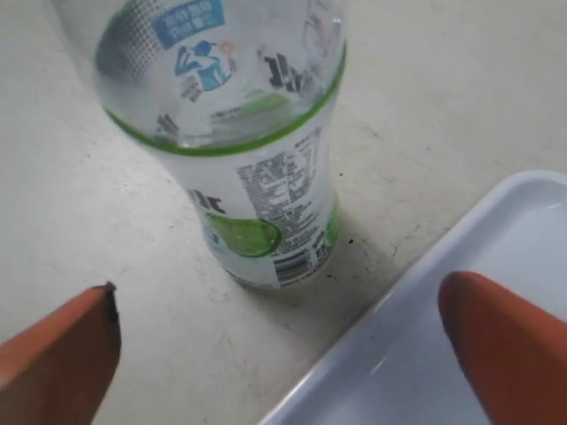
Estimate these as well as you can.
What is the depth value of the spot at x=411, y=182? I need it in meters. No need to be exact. Approximately 0.25 m.
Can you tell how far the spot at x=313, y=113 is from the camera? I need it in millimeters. Estimated at 110 mm.
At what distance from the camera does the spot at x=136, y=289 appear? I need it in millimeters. About 239 mm.
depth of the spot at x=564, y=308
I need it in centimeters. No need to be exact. Maybe 21 cm.
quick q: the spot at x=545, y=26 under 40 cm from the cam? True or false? True.
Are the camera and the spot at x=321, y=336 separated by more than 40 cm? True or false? False.
